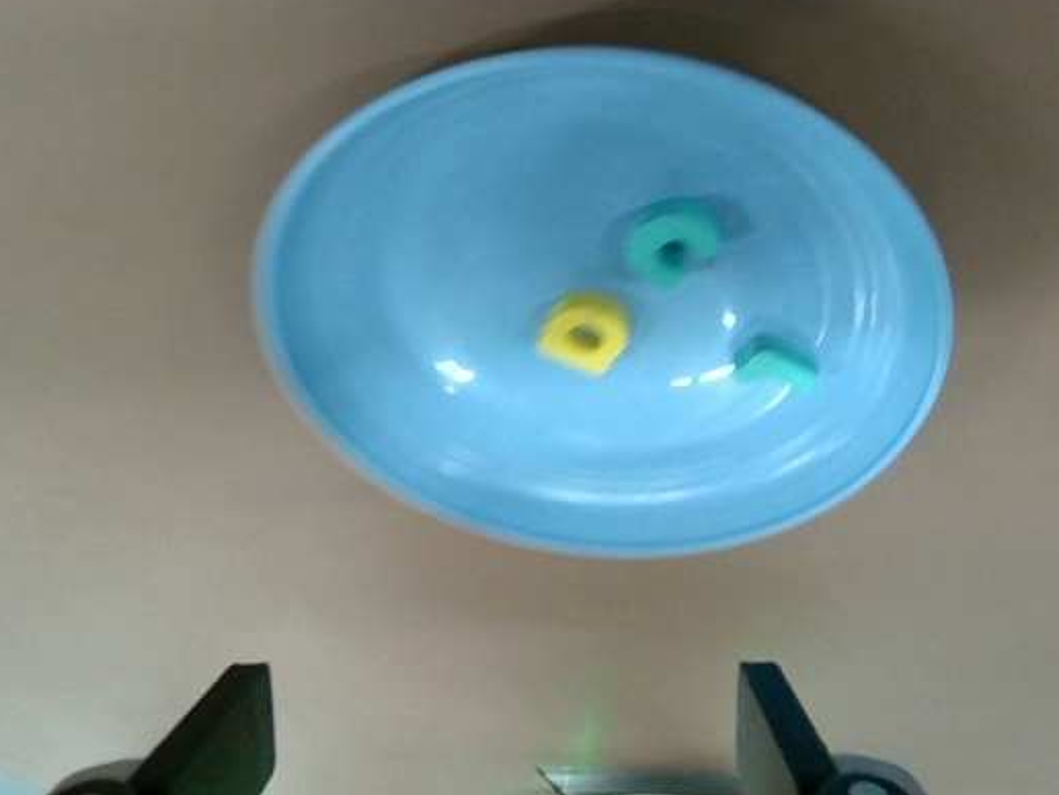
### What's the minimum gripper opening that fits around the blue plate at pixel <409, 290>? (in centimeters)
18.8 cm

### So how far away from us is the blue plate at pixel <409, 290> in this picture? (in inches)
9.5 in

